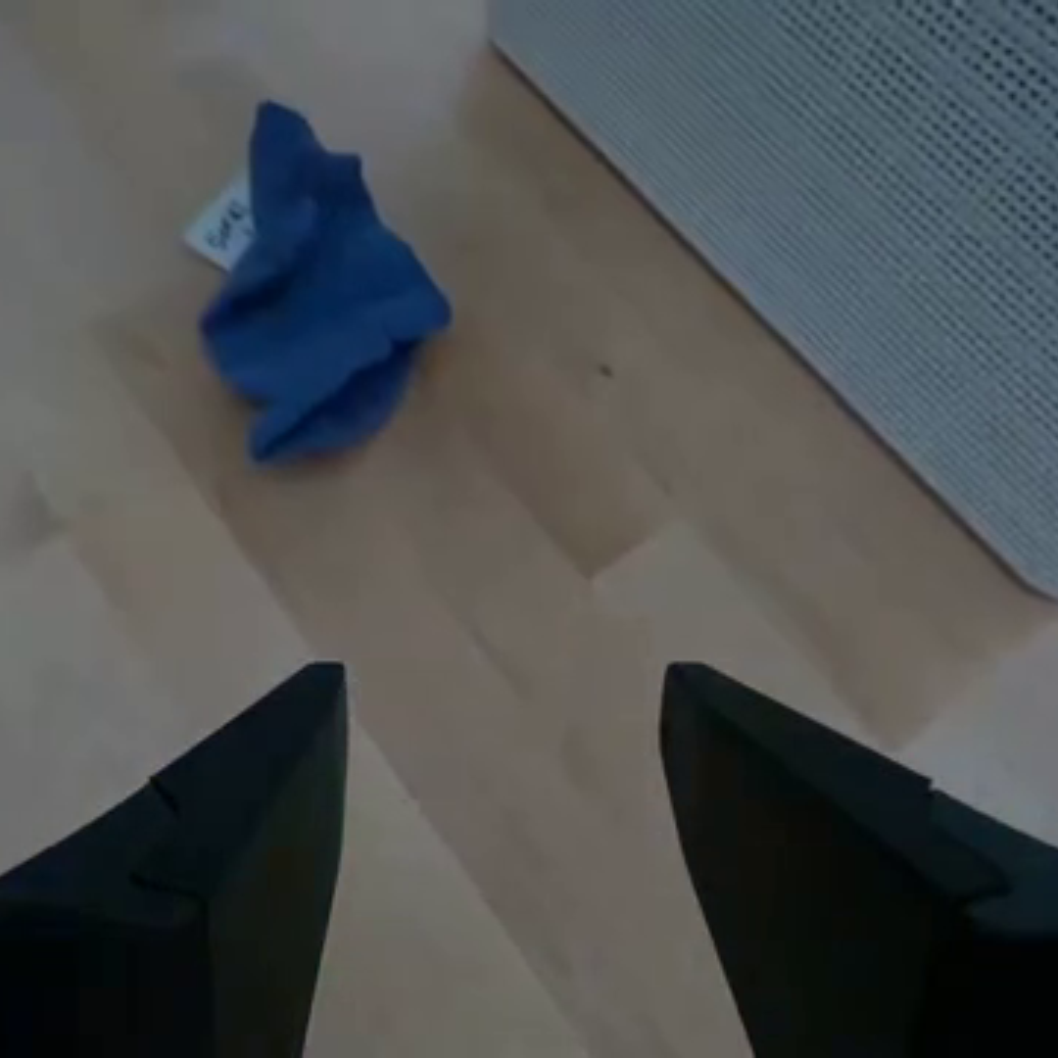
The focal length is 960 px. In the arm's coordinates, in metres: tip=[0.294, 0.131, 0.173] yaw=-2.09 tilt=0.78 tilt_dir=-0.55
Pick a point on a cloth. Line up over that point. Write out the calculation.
Cloth: pixel (327, 310)
Where the gripper would land: (425, 857)
Error right in the image: about -0.035 m
Error up in the image: about 0.179 m
Image right, in the arm's axes = (cos(yaw), sin(yaw)) = (cos(-2.09), sin(-2.09)) = (-0.496, -0.868)
Image up, in the arm's axes = (-sin(yaw), cos(yaw)) = (0.868, -0.496)
Move = error right * image right + error up * image up = -0.035 * (-0.496, -0.868) + 0.179 * (0.868, -0.496) = (0.173, -0.058) m
Target = tip + move = (0.294, 0.131) + (0.173, -0.058) = (0.467, 0.073) m
Distance to move = sqrt(0.173^2 + (-0.058)^2) = 0.182 m
Lined up before moving (within 0.02 m)? 0.182 >= 0.02, so no
